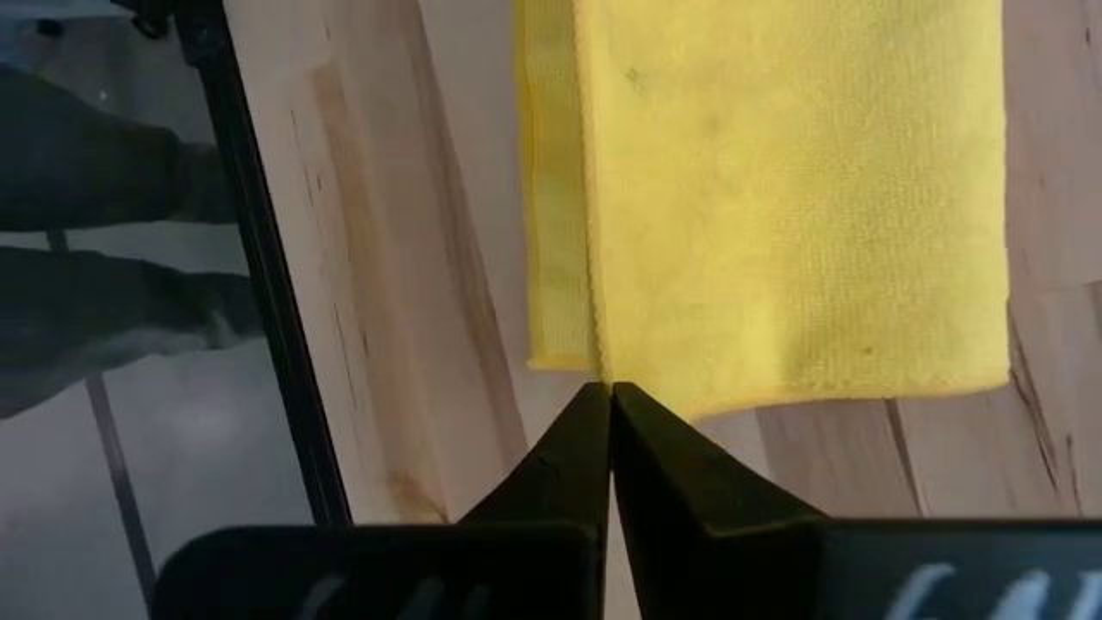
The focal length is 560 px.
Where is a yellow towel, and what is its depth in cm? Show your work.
Position in the image: (763, 135)
Opposite edges: (528, 210), (1003, 204)
Span in the image = sqrt((1003 - 528)^2 + (210 - 204)^2) = 475 px
Actual span ≈ 14.6 cm
Depth = focal length * actual span / span in the image = 560 * 14.6 / 475 = 17.2 cm
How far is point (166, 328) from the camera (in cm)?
73.1
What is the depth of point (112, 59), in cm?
134.0
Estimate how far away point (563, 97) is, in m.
0.196
